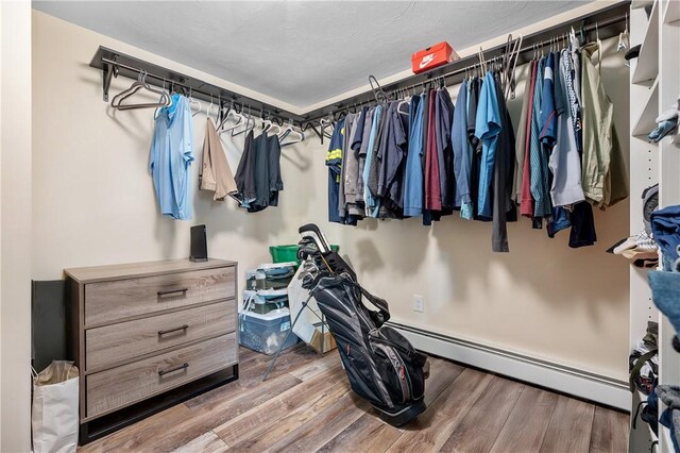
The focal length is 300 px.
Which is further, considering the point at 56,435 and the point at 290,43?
the point at 290,43

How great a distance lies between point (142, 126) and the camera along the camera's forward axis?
203 centimetres

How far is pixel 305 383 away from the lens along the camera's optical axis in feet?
6.17

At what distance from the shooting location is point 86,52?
6.00 feet

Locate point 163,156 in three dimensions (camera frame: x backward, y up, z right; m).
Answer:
(-1.92, 0.44, -1.11)

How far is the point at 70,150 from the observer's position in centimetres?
176

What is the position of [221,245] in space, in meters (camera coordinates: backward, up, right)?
(-2.46, -0.15, -0.96)

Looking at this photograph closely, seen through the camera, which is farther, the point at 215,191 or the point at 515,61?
the point at 215,191

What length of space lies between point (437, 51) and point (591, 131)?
3.19ft

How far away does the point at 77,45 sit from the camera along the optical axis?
70.9 inches

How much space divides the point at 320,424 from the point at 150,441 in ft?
2.53

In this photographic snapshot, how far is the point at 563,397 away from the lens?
1717mm

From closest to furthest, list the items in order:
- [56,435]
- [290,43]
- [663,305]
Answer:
[663,305]
[56,435]
[290,43]

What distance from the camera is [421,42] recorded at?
204 centimetres

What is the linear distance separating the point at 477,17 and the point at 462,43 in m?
0.28

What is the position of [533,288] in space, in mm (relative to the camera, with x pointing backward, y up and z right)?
(-1872, -382, 1191)

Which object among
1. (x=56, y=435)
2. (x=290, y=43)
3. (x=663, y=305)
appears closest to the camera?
(x=663, y=305)

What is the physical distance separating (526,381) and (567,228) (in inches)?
38.3

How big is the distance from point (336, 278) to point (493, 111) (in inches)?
46.5

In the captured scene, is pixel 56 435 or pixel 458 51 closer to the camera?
pixel 56 435

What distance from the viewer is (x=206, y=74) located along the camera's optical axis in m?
2.40

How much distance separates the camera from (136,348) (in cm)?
152

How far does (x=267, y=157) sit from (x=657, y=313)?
234cm
